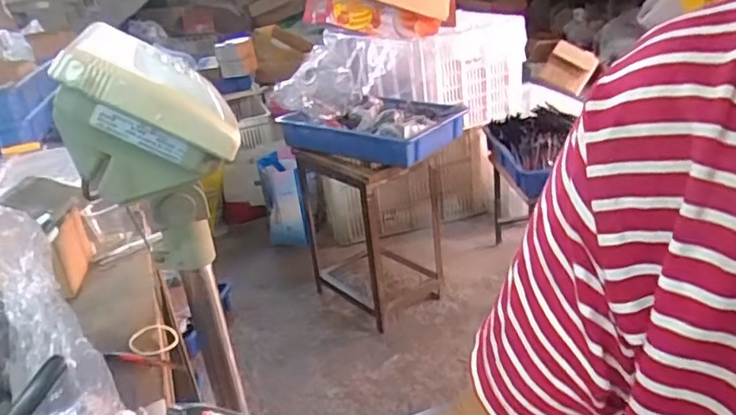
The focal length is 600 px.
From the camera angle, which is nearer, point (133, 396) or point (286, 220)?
point (133, 396)

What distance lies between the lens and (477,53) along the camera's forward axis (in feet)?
5.700

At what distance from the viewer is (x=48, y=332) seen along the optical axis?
1.364ft

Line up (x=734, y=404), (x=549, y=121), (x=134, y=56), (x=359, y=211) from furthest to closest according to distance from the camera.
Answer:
(x=359, y=211) → (x=549, y=121) → (x=134, y=56) → (x=734, y=404)

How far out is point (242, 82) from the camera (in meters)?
2.772

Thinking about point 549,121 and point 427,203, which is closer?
point 549,121

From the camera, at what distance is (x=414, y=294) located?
164.8 centimetres

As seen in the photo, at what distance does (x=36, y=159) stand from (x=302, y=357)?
78.2 cm

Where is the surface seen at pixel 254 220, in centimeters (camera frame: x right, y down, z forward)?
(-43.6, 5.1, 229.6)

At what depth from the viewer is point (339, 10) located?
70.22 inches

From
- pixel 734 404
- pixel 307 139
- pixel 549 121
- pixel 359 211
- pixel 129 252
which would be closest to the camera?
pixel 734 404

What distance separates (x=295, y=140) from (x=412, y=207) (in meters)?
0.645

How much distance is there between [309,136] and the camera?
1493 millimetres

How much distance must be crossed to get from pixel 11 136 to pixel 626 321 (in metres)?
1.340

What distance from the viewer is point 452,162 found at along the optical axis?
194.0cm

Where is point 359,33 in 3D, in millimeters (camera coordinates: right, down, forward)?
(-28, -558, 1910)

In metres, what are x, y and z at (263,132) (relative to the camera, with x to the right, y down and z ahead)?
(-0.429, -0.307, 2.440)

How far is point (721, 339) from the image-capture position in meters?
0.201

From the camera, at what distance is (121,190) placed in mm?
539

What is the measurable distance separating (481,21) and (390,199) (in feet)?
2.022

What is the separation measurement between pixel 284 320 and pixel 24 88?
863 millimetres

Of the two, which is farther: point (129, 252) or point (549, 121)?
point (549, 121)

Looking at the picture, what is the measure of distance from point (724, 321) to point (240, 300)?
1650 millimetres
